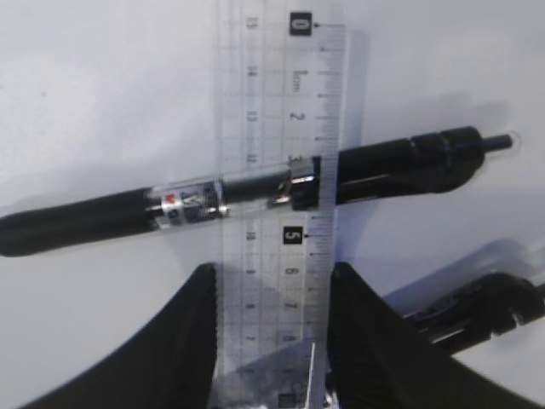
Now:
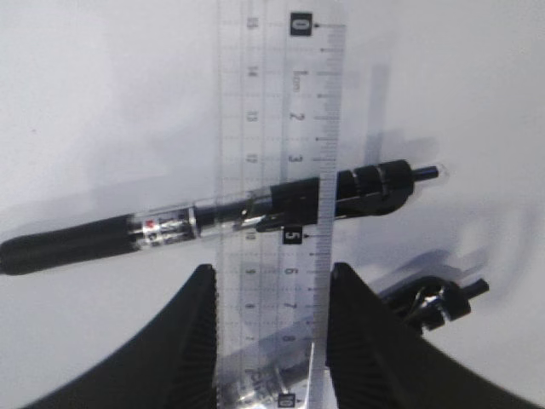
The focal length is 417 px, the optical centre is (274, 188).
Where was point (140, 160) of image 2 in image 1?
[160, 127]
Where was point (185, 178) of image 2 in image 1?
[211, 148]
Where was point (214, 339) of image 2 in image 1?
on the gripper
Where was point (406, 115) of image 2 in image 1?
[474, 74]
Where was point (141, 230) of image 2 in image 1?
[160, 206]
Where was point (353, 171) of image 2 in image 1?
[411, 140]
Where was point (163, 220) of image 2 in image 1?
[186, 194]
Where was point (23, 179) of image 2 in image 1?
[30, 147]
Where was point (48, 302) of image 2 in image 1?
[56, 288]
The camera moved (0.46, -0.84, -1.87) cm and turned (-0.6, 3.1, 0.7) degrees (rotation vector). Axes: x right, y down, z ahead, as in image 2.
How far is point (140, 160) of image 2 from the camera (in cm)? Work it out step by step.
In image 1: (160, 127)
Lens distortion: small
With the camera's turn undone = (160, 127) rotated by (0.6, -3.1, -0.7) degrees = (134, 123)
Parallax in y = 123 - 160 = -37 px
Pixels from centre = 123 - 188 = -65 px
Depth = (focal length * move down - pixels from centre * move ahead) / parallax = (417 * (-0.84) - (-65) * (-1.87)) / (-37) = (-350.28 - 121.55) / (-37) = -471.83 / (-37) = 12.8 cm
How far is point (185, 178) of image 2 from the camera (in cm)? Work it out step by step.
In image 1: (211, 148)
Lens distortion: small
With the camera's turn undone = (211, 148) rotated by (0.6, -3.1, -0.7) degrees = (187, 144)
Parallax in y = 144 - 178 = -34 px
Pixels from centre = 144 - 188 = -44 px
Depth = (focal length * move down - pixels from centre * move ahead) / parallax = (417 * (-0.84) - (-44) * (-1.87)) / (-34) = (-350.28 - 82.28) / (-34) = -432.56 / (-34) = 12.7 cm
